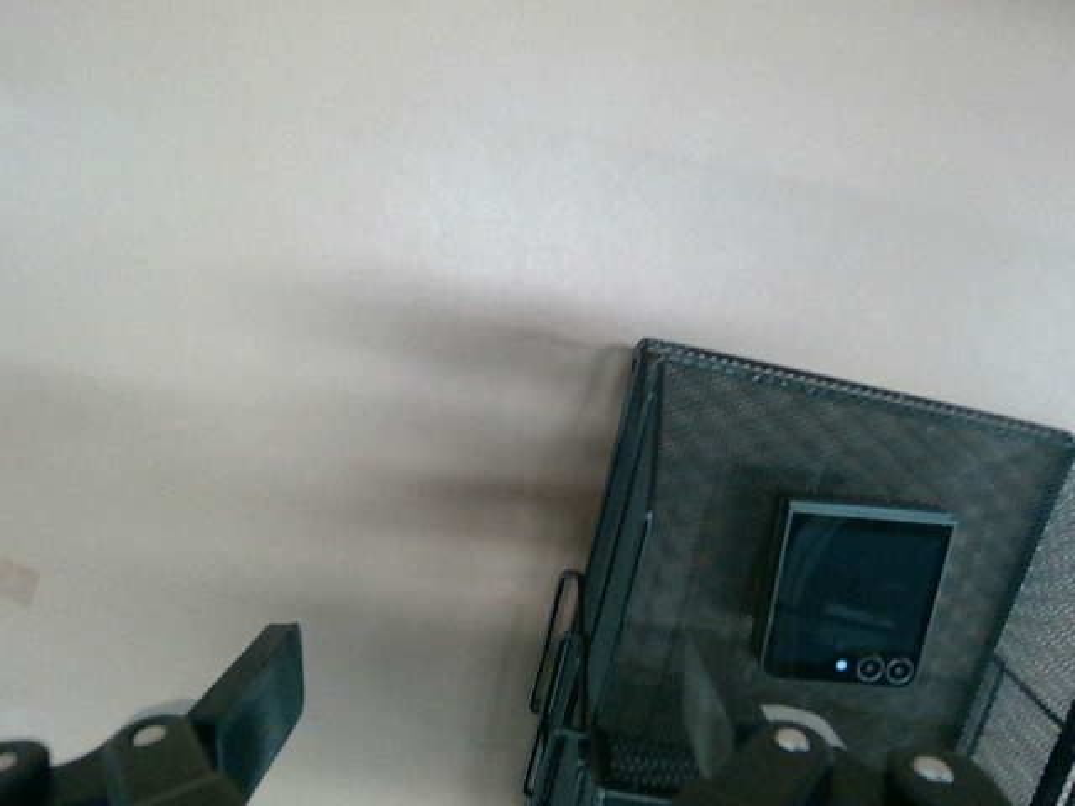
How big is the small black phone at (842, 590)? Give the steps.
True size ≈ 7.3 cm
Edges: (773, 575), (932, 611)
Size in pixels = √((932 - 773)² + (611 - 575)²) = 163 px
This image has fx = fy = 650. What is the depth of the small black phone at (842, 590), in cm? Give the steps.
Distance from the camera = focal length × true size / size in pixels = 650 × 7.3 / 163 = 29.1 cm
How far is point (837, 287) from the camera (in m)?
0.33
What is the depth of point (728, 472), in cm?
34.8
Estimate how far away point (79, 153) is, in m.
0.32
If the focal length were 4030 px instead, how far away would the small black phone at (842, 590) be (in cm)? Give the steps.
Distance from the camera = focal length × true size / size in pixels = 4030 × 7.3 / 163 = 180.5 cm
